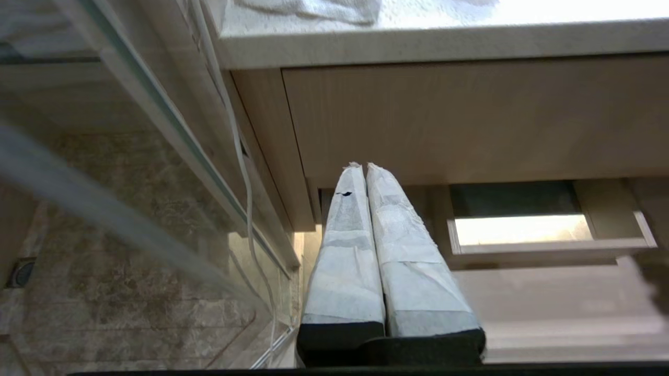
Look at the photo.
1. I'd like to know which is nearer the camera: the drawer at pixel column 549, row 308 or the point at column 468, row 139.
Of the point at column 468, row 139 and the drawer at pixel column 549, row 308, the one nearer the lens is the point at column 468, row 139.
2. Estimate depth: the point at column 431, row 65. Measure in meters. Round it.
The estimated depth of the point at column 431, row 65 from the camera is 0.37 m.
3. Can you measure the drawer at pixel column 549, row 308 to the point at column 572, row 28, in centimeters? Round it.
The vector from the drawer at pixel column 549, row 308 to the point at column 572, row 28 has a length of 61 cm.
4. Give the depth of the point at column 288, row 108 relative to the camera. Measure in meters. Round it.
From the viewpoint of this photo, the point at column 288, row 108 is 0.43 m away.
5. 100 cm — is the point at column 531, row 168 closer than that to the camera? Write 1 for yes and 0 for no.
1
